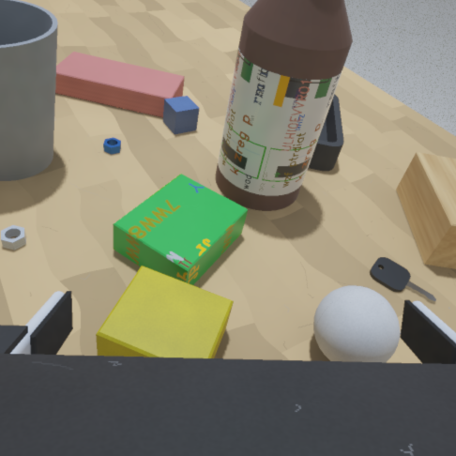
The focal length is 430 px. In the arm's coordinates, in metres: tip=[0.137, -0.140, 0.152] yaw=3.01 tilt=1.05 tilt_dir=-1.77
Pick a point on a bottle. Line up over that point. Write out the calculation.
Bottle: at (284, 82)
Where the gripper would land if it went straight down: (199, 440)
Offset right in the picture: about 0.033 m
Offset up in the picture: about 0.160 m
Picture right, in the arm's axes = (cos(yaw), sin(yaw)) = (cos(3.01), sin(3.01)) = (-0.991, 0.131)
Picture up, in the arm's axes = (-sin(yaw), cos(yaw)) = (-0.131, -0.991)
Move = offset right * picture right + offset up * picture up = 0.033 * (-0.991, 0.131) + 0.160 * (-0.131, -0.991) = (-0.054, -0.154) m
Target = tip + move = (0.137, -0.140) + (-0.054, -0.154) = (0.083, -0.294) m
Length of the move = sqrt((-0.054)^2 + (-0.154)^2) = 0.163 m
Lined up before moving (within 0.02 m)? 0.163 >= 0.02, so no
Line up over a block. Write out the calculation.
Block: at (164, 320)
Where the gripper would land if it went straight down: (199, 440)
Offset right in the picture: about -0.021 m
Offset up in the picture: about 0.043 m
Picture right, in the arm's axes = (cos(yaw), sin(yaw)) = (cos(3.01), sin(3.01)) = (-0.991, 0.131)
Picture up, in the arm's axes = (-sin(yaw), cos(yaw)) = (-0.131, -0.991)
Move = offset right * picture right + offset up * picture up = -0.021 * (-0.991, 0.131) + 0.043 * (-0.131, -0.991) = (0.015, -0.045) m
Target = tip + move = (0.137, -0.140) + (0.015, -0.045) = (0.152, -0.185) m
Length of the move = sqrt(0.015^2 + (-0.045)^2) = 0.047 m
Lined up before moving (within 0.02 m)? 0.047 >= 0.02, so no
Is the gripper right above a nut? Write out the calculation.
Nut: at (13, 233)
Where the gripper would land if it went straight down: (199, 440)
Offset right in the picture: about -0.117 m
Offset up in the picture: about 0.110 m
Picture right, in the arm's axes = (cos(yaw), sin(yaw)) = (cos(3.01), sin(3.01)) = (-0.991, 0.131)
Picture up, in the arm's axes = (-sin(yaw), cos(yaw)) = (-0.131, -0.991)
Move = offset right * picture right + offset up * picture up = -0.117 * (-0.991, 0.131) + 0.110 * (-0.131, -0.991) = (0.102, -0.124) m
Target = tip + move = (0.137, -0.140) + (0.102, -0.124) = (0.239, -0.264) m
Length of the move = sqrt(0.102^2 + (-0.124)^2) = 0.161 m
Lined up (within 0.02 m)? 0.161 >= 0.02, so no
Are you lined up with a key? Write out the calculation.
Key: at (396, 278)
Where the gripper would land if it went straight down: (199, 440)
Offset right in the picture: about 0.126 m
Offset up in the picture: about 0.104 m
Picture right, in the arm's axes = (cos(yaw), sin(yaw)) = (cos(3.01), sin(3.01)) = (-0.991, 0.131)
Picture up, in the arm's axes = (-sin(yaw), cos(yaw)) = (-0.131, -0.991)
Move = offset right * picture right + offset up * picture up = 0.126 * (-0.991, 0.131) + 0.104 * (-0.131, -0.991) = (-0.138, -0.087) m
Target = tip + move = (0.137, -0.140) + (-0.138, -0.087) = (-0.001, -0.227) m
Length of the move = sqrt((-0.138)^2 + (-0.087)^2) = 0.163 m
Lined up (within 0.02 m)? 0.163 >= 0.02, so no
